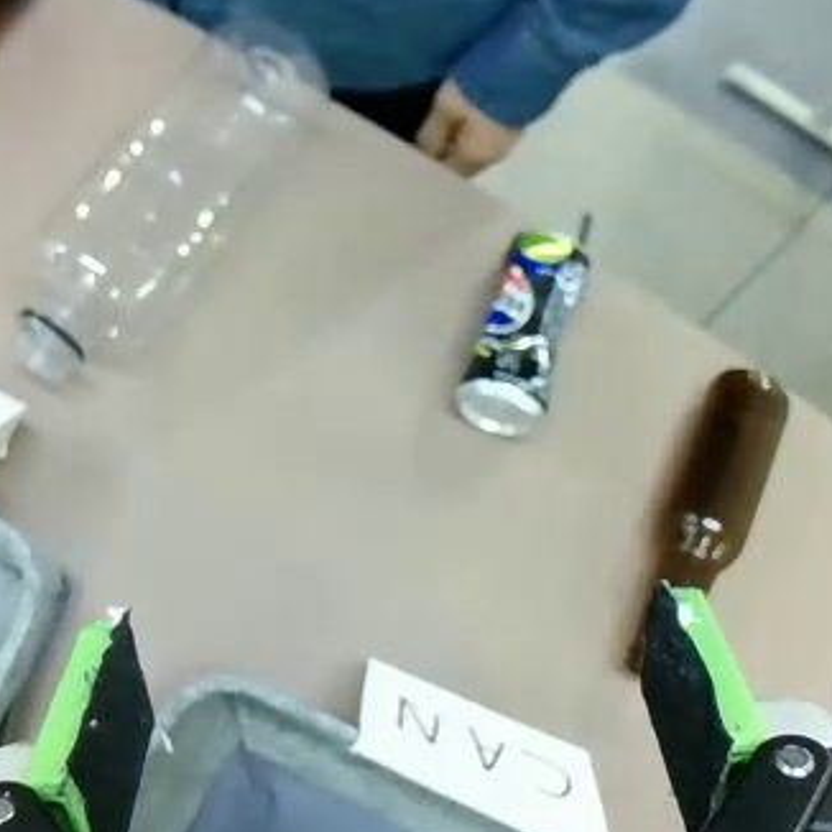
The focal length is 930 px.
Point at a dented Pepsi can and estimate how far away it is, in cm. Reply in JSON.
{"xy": [501, 396], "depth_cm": 49.1}
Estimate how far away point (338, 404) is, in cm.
51.5
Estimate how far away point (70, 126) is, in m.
0.535
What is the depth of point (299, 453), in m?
0.501
